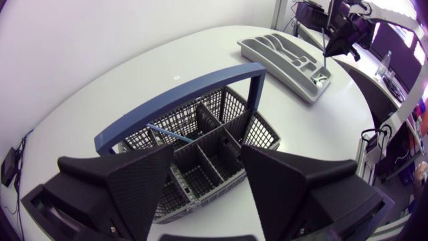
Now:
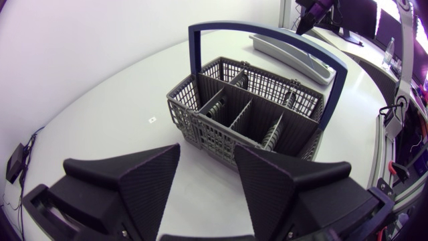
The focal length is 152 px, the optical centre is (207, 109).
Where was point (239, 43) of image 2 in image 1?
[226, 47]
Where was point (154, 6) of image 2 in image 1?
[140, 5]
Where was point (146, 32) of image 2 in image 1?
[131, 33]
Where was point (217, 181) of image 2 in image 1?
hidden
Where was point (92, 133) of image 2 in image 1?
[78, 144]
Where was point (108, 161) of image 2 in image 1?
on the gripper
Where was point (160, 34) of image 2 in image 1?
[146, 35]
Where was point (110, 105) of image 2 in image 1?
[94, 114]
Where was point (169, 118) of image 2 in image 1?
hidden
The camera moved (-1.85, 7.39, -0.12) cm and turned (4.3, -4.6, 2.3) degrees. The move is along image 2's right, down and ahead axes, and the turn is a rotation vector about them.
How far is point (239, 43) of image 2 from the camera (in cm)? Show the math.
Match in image 1: (226, 47)
Lens distortion: too large to triangulate
Estimated depth ≈ 63.1 cm
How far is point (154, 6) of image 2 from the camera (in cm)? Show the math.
Match in image 1: (140, 5)
Lens distortion: too large to triangulate
Estimated depth ≈ 51.6 cm
